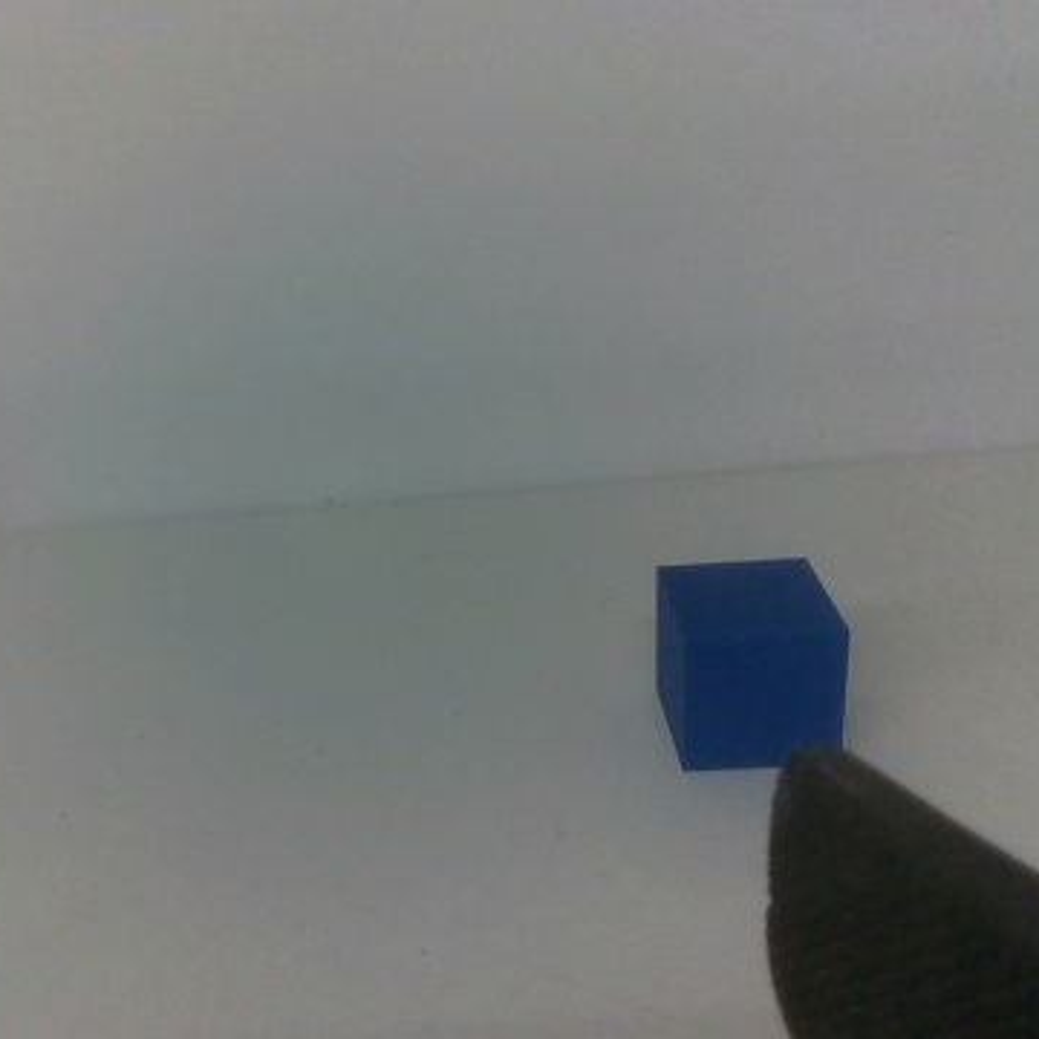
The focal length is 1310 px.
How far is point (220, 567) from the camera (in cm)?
59.5
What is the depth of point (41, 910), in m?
0.395
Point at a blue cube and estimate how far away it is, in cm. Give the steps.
Pixel: (748, 619)
Edge pixels: (748, 560), (758, 765)
Span in the image = √((758 - 748)² + (765 - 560)²) = 205 px
Actual span ≈ 6.8 cm
Depth = focal length × actual span / span in the image = 1310 × 6.8 / 205 = 43.5 cm
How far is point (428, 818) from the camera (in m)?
0.416
